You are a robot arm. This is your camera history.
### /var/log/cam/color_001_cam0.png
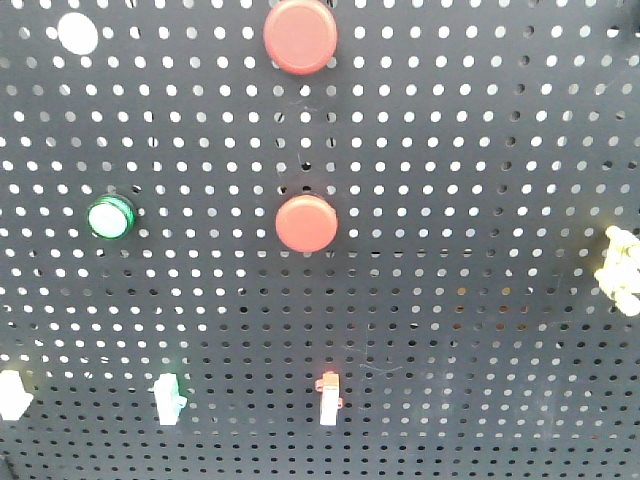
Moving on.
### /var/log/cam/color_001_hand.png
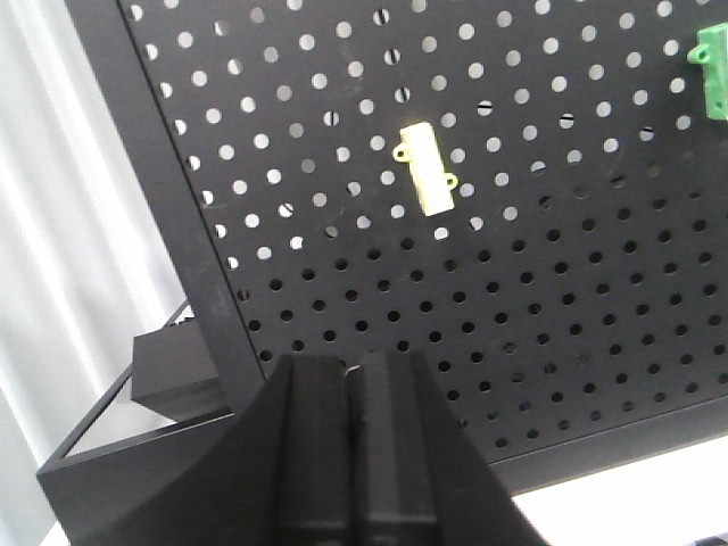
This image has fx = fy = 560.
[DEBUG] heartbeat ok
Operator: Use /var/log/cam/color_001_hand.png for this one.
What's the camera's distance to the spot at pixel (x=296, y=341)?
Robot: I'd say 267 millimeters.
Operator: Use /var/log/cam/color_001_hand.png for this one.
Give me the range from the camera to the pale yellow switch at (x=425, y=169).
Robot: Its depth is about 231 millimeters.
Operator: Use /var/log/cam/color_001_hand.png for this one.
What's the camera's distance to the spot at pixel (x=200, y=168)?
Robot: About 241 millimeters from the camera.
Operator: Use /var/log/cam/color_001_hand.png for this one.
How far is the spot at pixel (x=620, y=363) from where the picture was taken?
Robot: It's about 267 millimeters away.
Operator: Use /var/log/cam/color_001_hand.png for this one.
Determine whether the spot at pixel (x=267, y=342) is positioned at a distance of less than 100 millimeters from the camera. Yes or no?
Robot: No
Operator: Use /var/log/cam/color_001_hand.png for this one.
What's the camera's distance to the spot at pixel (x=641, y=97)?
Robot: Close to 239 millimeters.
